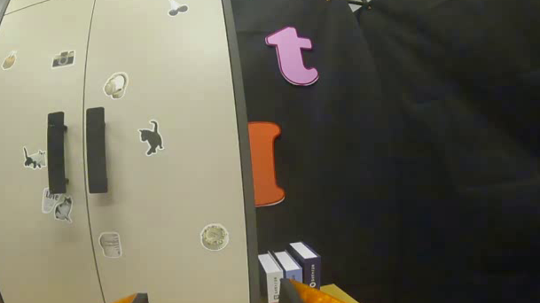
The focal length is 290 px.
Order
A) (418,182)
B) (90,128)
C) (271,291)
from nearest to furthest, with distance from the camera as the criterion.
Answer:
(90,128) < (271,291) < (418,182)

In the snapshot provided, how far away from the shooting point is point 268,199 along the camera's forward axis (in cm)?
100.5

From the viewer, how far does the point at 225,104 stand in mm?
465

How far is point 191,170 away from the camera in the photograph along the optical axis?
1.425ft

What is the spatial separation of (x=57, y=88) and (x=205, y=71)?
276mm

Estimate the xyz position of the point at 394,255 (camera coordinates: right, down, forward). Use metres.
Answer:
(0.551, 0.473, 1.052)

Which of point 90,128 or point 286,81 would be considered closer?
point 90,128

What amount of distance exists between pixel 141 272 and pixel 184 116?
0.998 feet

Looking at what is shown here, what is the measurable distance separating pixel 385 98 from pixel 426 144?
0.283m

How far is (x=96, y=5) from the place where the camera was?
436 mm

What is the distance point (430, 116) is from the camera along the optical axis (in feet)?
3.109

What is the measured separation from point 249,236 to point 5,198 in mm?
463

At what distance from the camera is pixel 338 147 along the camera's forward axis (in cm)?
107.7

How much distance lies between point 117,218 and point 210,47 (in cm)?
37.4

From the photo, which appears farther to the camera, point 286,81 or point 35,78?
point 286,81

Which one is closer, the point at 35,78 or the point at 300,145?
the point at 35,78

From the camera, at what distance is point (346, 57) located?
1.131 meters

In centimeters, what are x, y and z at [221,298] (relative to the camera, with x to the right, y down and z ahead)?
(-7.1, 28.2, 41.8)

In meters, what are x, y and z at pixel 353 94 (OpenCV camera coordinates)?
(0.348, -0.263, 1.110)

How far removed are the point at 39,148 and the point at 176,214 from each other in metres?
0.284

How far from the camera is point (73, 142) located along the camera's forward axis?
1.279ft

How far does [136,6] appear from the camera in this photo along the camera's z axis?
1.489 feet

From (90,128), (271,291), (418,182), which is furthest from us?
(418,182)
